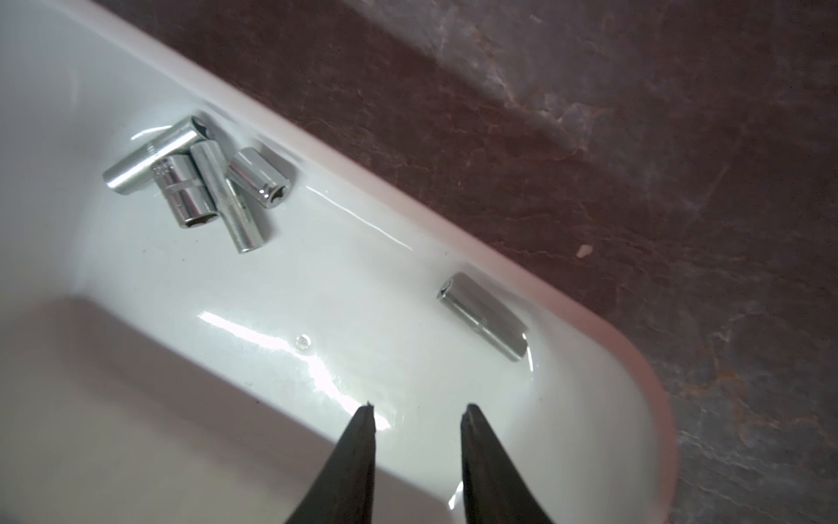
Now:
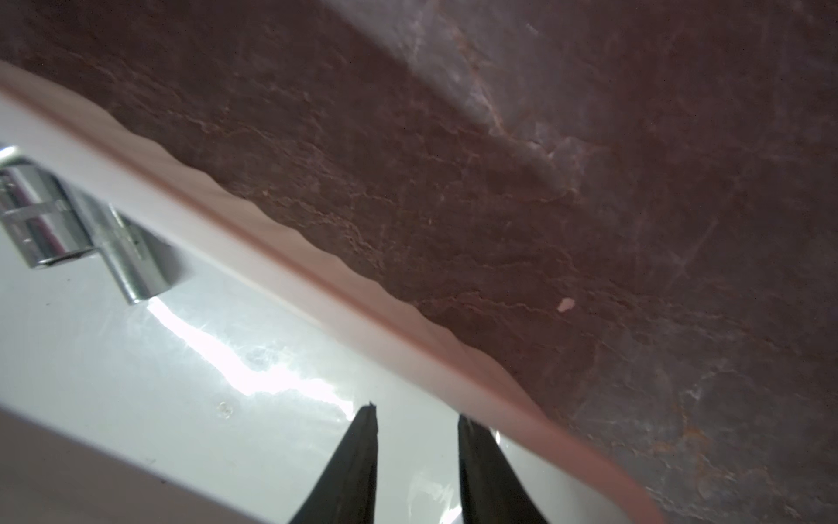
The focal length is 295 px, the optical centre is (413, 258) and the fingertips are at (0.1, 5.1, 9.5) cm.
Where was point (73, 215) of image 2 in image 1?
[205, 189]
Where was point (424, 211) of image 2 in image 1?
[454, 175]
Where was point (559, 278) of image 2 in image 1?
[575, 227]
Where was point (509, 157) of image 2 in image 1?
[523, 125]
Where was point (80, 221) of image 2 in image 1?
[209, 193]
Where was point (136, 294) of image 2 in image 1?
[244, 244]
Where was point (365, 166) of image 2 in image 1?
[405, 142]
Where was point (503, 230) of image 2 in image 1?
[521, 187]
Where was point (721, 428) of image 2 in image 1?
[757, 372]
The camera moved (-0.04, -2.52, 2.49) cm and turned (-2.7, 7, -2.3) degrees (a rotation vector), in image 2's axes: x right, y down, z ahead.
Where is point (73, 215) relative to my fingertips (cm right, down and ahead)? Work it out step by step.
Same point in image 1: (205, 189)
Lens distortion: small
Corrected for the turn = (205, 189) rotated by (2.7, -7, 2.3) degrees = (146, 156)
Shift in x = 146 - 73 = 73 px
Pixels from centre = 146 - 413 = -267 px
Depth = (focal length * move right - pixels from centre * move ahead) / shift = (295 * (-0.04) - (-267) * 2.49) / 73 = (-11.8 - (-664.83)) / 73 = 653.03 / 73 = 8.9 cm
Right of the camera = (x - centre x) * depth / focal length = (73 - 413) * 8.9 / 295 = -10.3 cm
Down from the camera = (y - centre y) * depth / focal length = (215 - 258) * 8.9 / 295 = -1.3 cm
Offset = (right, down, depth) - fingertips = (-10.3, -1.3, 8.9) - (0.1, 5.1, 9.5) = (-10.4, -6.4, -0.6) cm
Between the fingers? no
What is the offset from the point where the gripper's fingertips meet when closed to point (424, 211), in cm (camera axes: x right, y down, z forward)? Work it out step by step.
Same point in image 1: (454, 175)
Lens distortion: small
Corrected for the turn = (454, 175) rotated by (2.7, -7, 2.3) degrees = (422, 162)
Shift in y = 162 - 211 = -49 px
Pixels from centre = 162 - 258 = -96 px
Depth = (focal length * move down - pixels from centre * move ahead) / shift = (295 * (-2.52) - (-96) * 2.49) / (-49) = (-743.4 - (-239.04)) / (-49) = -504.36 / (-49) = 10.3 cm
Right of the camera = (x - centre x) * depth / focal length = (424 - 413) * 10.3 / 295 = 0.4 cm
Down from the camera = (y - centre y) * depth / focal length = (211 - 258) * 10.3 / 295 = -1.6 cm
Offset = (right, down, depth) - fingertips = (0.4, -1.6, 10.3) - (0.1, 5.1, 9.5) = (0.3, -6.7, 0.8) cm
Between the fingers? no
